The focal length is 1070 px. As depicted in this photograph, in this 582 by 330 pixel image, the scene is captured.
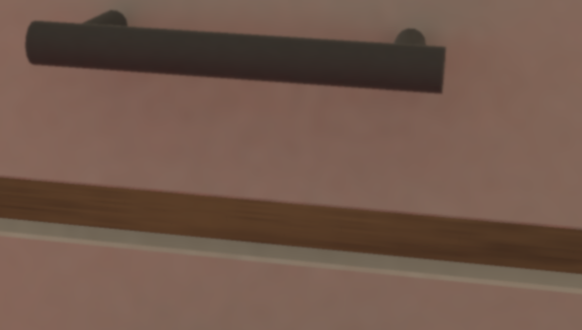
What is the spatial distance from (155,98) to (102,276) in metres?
0.054

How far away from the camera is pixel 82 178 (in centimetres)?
30.6

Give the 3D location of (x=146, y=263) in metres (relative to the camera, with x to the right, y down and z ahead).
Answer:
(-0.041, 0.028, 0.303)

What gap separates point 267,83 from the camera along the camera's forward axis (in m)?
0.288

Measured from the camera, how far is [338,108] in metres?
0.286

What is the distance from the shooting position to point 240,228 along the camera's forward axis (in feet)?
1.628

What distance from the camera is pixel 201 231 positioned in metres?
0.500

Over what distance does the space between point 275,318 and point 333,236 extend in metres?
0.190

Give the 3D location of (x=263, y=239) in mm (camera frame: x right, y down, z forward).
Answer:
(-13, 34, 496)

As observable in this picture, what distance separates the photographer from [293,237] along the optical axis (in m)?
0.493

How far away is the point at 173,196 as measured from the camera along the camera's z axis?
0.498 metres

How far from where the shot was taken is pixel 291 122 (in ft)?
0.950

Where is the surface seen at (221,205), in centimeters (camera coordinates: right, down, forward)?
(-3.2, 1.9, 49.5)

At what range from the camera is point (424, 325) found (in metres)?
0.293
